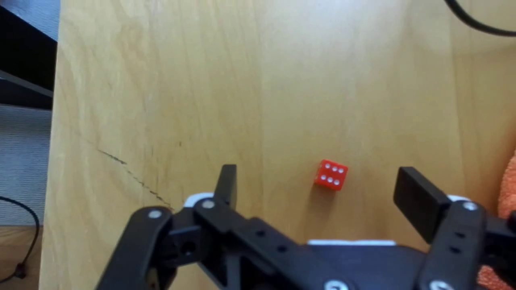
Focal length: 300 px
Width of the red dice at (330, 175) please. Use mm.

17

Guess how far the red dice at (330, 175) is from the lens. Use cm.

17.3

